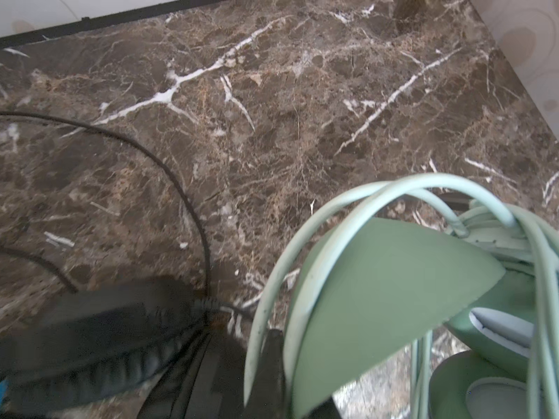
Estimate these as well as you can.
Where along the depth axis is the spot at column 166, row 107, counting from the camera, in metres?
Roughly 0.255 metres

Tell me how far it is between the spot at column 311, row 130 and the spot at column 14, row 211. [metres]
Roughly 0.291 metres

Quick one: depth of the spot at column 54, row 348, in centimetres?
Roughly 12.2 centimetres

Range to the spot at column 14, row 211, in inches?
Roughly 8.5 inches

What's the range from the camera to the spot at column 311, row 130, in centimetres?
Roughly 27.7 centimetres

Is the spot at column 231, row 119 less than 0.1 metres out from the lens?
No

